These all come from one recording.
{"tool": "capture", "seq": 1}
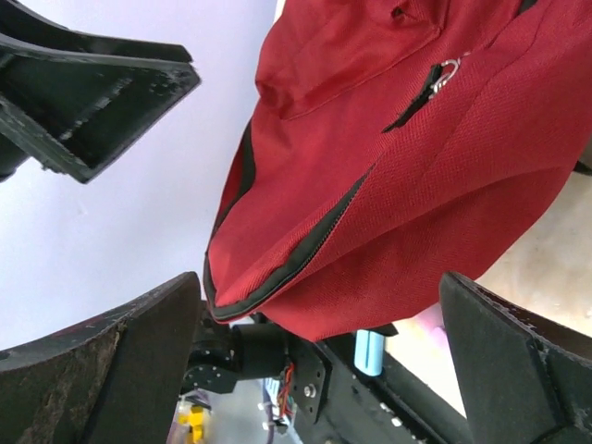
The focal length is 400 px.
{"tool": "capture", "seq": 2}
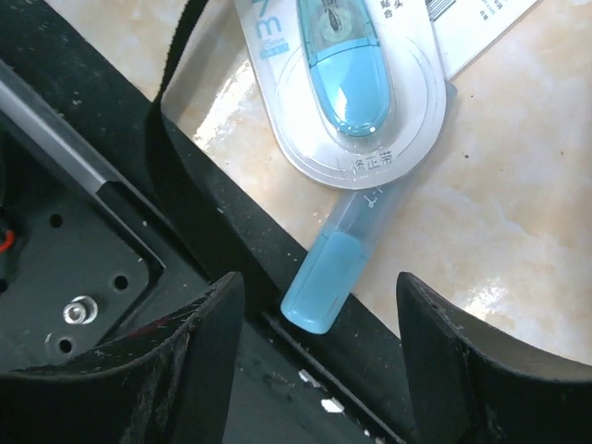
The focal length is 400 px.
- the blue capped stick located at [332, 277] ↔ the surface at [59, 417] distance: 12.0 centimetres
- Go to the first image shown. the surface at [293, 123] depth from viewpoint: 35.8 centimetres
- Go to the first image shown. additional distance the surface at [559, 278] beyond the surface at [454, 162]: 6.9 centimetres
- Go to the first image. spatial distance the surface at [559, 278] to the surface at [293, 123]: 24.2 centimetres
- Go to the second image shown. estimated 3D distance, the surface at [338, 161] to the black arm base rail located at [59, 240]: 13.0 centimetres
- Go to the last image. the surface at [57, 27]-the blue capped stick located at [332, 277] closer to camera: the blue capped stick located at [332, 277]
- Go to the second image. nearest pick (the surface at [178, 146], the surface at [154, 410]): the surface at [154, 410]
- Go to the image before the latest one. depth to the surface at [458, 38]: 17.1 centimetres
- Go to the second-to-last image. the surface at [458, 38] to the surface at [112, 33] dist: 59.1 centimetres
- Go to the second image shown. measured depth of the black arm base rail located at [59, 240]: 18.8 centimetres
